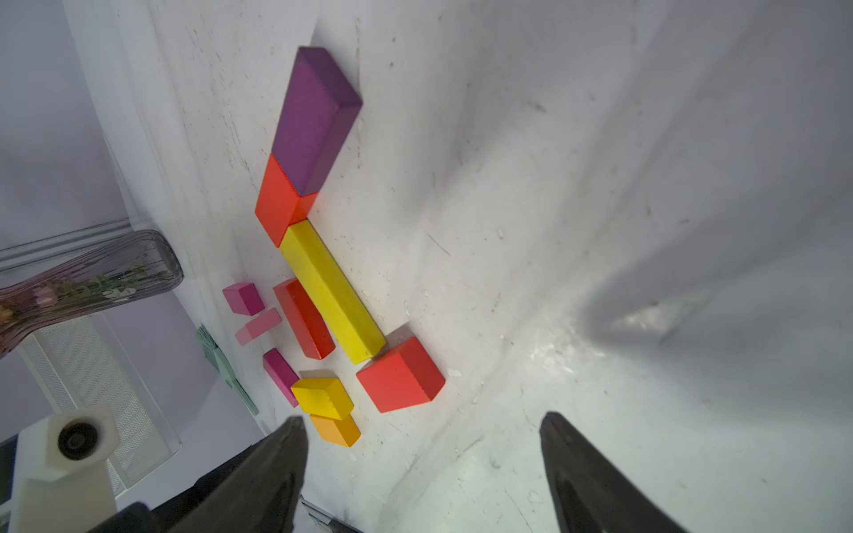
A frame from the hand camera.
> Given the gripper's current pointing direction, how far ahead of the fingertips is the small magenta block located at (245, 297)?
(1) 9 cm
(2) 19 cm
2
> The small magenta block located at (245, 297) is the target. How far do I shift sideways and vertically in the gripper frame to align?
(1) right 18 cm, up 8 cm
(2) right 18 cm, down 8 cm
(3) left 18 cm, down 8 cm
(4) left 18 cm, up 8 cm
3
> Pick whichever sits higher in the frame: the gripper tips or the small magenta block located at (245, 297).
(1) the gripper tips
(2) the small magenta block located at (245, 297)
2
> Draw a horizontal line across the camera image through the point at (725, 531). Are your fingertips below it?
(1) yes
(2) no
2
